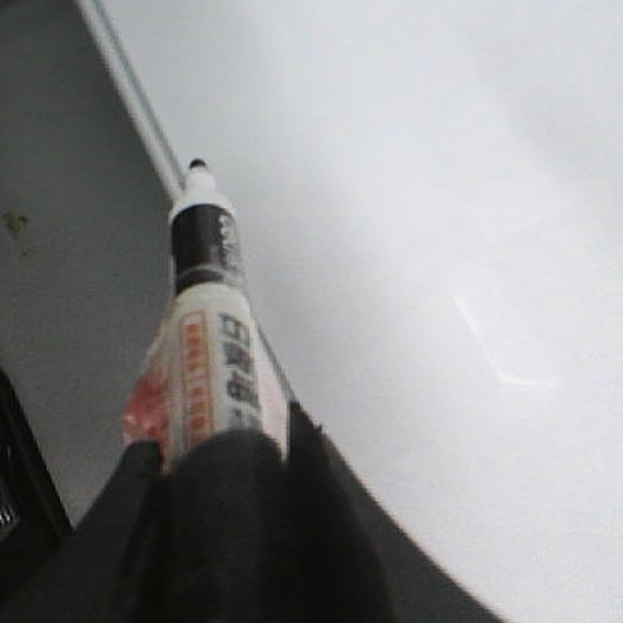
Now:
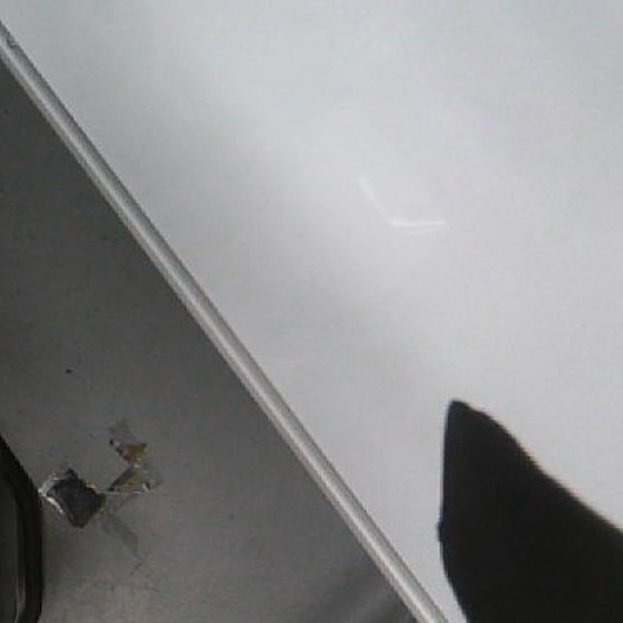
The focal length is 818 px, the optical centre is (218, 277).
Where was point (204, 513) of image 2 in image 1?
out of view
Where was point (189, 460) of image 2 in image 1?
hidden
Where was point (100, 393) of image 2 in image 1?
hidden
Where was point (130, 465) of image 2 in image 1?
hidden
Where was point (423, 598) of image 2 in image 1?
out of view
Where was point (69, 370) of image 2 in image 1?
hidden
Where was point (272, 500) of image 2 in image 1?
out of view
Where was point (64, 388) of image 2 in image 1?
hidden
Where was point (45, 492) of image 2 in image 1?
hidden
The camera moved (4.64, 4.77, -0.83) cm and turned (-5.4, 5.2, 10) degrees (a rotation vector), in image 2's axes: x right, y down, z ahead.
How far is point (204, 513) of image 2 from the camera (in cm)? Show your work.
In image 1: out of view, so can't triangulate
Estimated depth ≈ 110.4 cm
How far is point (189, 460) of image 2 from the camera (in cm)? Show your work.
In image 1: hidden, so can't triangulate
Estimated depth ≈ 111.4 cm
